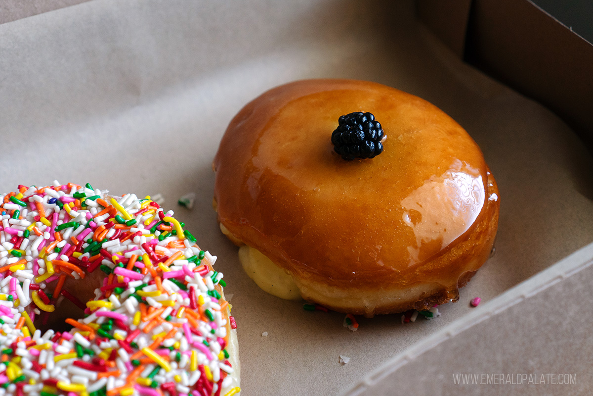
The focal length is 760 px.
<question>To pick up the glazed doughnut at <355, 200>, how wide is it across?</question>
<answer>0.100 m, roughly.</answer>
<question>More than 0.04 m wide: is that true of the blackberry? Write 1 for yes and 0 for no.</question>
<answer>0</answer>
<question>Please estimate the real-world length of the cream filling oozing out, taking its longest visible dimension.</question>
<answer>About 0.029 m, I think.</answer>
